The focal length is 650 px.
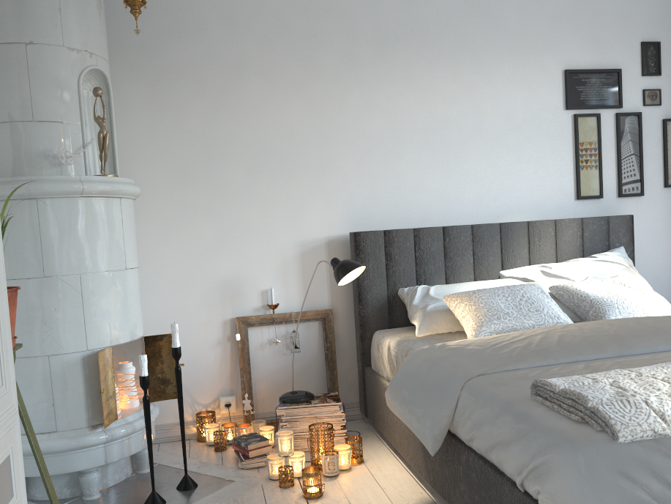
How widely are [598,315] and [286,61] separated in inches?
80.8

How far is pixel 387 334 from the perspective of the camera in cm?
327

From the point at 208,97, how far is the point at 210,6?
0.47 metres

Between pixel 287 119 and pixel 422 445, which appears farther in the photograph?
pixel 287 119

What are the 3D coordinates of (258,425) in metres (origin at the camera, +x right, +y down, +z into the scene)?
(-0.39, 0.89, 3.30)

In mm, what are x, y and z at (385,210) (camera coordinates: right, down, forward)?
(279, -232, 3656)

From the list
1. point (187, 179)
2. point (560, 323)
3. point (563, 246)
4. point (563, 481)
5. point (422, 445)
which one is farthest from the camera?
point (563, 246)

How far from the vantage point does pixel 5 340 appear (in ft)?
3.63

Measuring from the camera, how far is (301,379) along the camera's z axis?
11.7ft

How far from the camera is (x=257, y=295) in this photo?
3.52 m

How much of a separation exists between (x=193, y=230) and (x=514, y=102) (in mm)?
1972

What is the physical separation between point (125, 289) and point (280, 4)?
5.77 ft

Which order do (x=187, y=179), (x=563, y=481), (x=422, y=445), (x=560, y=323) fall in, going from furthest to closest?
(x=187, y=179), (x=560, y=323), (x=422, y=445), (x=563, y=481)

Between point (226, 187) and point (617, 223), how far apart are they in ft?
7.34

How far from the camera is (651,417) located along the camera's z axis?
1.56 m

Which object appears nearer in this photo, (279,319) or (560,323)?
(560,323)

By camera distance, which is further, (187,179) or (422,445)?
(187,179)

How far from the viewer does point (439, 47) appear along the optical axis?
370 centimetres

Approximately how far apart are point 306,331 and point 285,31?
64.1 inches

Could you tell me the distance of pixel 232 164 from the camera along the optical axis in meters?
3.48

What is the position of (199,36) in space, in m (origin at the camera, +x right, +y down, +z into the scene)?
(-0.71, -1.13, 3.44)

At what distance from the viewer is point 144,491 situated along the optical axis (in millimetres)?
2727

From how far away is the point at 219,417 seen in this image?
11.5ft
